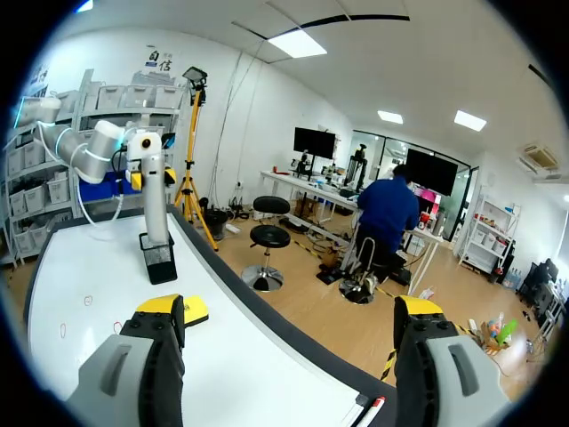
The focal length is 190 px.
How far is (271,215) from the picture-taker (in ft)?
10.307

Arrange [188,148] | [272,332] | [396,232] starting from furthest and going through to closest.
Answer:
[188,148]
[396,232]
[272,332]

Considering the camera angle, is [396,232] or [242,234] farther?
[242,234]

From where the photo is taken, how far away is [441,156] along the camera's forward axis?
3801 millimetres

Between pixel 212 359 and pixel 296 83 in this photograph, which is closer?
pixel 212 359

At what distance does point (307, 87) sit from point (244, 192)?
102.66 inches

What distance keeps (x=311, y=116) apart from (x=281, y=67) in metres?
1.431

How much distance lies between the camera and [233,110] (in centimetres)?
241.9

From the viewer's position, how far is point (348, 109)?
418.7cm

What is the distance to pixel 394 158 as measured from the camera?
15.997 feet

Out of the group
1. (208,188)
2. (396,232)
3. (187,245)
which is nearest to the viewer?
(187,245)

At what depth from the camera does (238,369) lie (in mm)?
216

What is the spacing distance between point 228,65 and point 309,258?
9.653 ft

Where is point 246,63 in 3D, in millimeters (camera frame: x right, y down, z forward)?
(-669, -2429, 2158)

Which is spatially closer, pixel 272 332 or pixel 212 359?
pixel 212 359

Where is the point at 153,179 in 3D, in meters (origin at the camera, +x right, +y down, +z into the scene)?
(-0.252, -0.071, 0.276)

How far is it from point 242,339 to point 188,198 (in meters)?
1.943

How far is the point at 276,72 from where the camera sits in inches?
103.16

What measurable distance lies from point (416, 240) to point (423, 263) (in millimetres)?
844

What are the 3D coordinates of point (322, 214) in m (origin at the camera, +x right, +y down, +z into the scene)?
(0.576, -0.052, 3.234)

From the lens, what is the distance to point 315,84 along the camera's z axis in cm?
307.9

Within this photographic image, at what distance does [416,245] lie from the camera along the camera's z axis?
105.86 inches

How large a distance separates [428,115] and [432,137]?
1.487 meters
